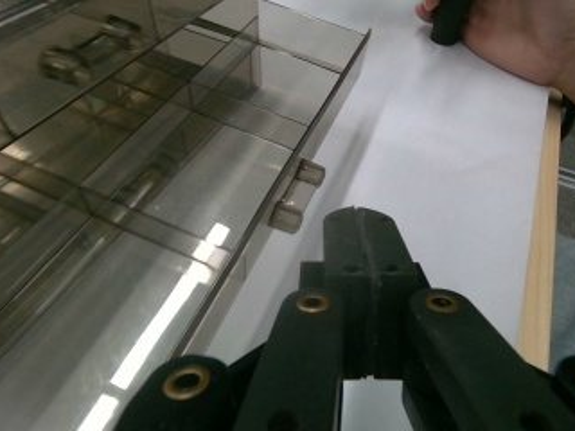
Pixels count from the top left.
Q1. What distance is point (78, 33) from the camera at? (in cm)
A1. roughly 13.5 cm

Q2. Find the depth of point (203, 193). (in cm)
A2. roughly 21.2 cm

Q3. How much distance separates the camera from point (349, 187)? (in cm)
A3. roughly 22.0 cm

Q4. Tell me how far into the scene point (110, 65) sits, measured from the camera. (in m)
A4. roughly 0.141 m

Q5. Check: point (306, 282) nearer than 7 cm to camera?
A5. no

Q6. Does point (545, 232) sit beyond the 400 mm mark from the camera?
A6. no

